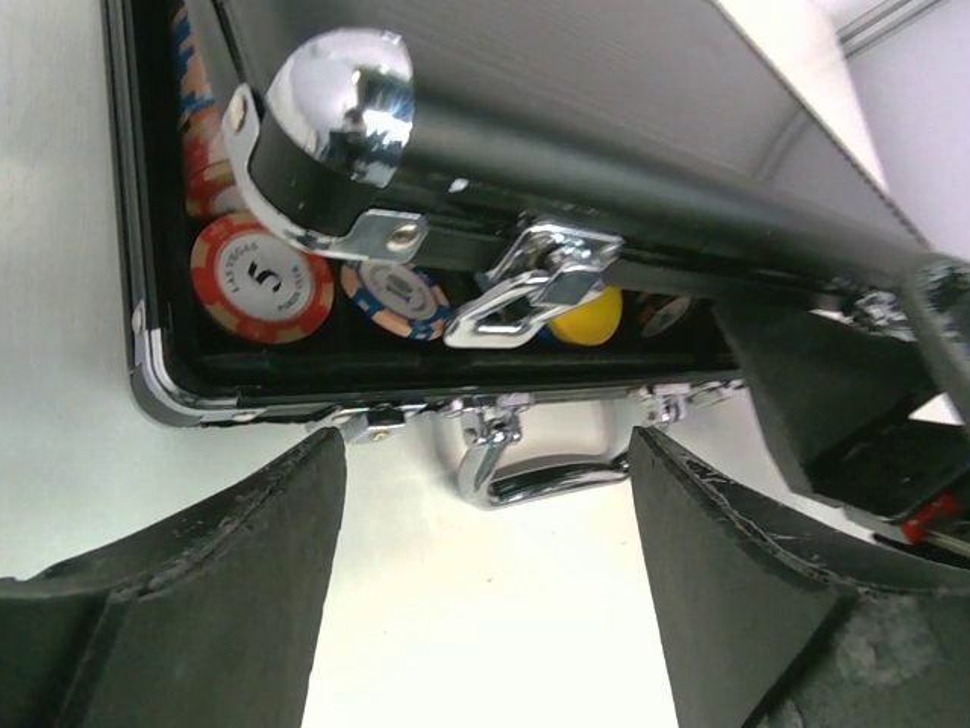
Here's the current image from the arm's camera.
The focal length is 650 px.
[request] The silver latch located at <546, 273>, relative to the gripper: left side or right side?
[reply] right
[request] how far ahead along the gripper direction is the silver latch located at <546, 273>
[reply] 1.3 centimetres
